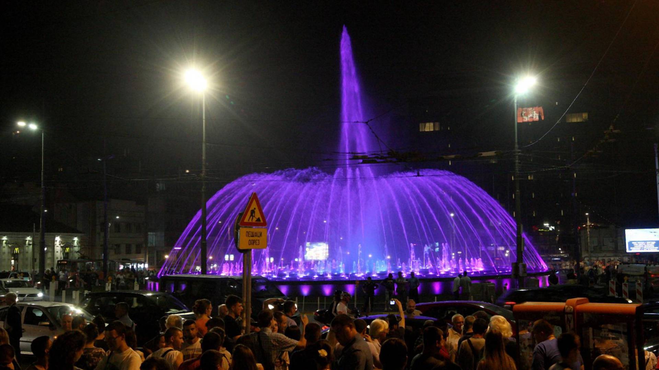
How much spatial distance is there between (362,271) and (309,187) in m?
9.73

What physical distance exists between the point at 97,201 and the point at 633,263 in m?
61.0

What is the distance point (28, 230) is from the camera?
60812 mm

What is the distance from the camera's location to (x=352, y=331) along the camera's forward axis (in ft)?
20.6

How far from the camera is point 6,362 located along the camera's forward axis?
6.13 meters

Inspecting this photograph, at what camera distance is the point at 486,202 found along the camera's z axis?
6091 cm

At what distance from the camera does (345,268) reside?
36500 millimetres

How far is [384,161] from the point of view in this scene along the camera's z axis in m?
20.6

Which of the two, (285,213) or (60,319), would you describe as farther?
(285,213)

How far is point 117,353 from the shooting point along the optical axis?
6664mm

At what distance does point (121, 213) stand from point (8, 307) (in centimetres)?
6578

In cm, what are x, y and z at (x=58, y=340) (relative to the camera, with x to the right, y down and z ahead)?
(-279, 160, 564)

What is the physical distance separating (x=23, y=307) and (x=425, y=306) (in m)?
10.4

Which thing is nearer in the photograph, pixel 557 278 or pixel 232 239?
pixel 232 239

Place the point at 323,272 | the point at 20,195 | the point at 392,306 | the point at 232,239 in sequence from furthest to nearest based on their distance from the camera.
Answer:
the point at 20,195, the point at 323,272, the point at 392,306, the point at 232,239

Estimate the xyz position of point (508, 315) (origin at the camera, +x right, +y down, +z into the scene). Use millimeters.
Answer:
(4559, 3328, 13930)

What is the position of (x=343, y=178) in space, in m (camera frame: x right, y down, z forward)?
(0.98, -0.45, 38.62)

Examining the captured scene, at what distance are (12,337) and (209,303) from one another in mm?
4968

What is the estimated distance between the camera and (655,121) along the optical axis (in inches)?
2420

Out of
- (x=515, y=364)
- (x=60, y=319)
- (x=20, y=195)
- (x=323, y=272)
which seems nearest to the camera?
(x=515, y=364)

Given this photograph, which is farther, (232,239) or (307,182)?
(307,182)

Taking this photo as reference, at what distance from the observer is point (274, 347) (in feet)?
23.3

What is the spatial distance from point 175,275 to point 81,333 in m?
15.3
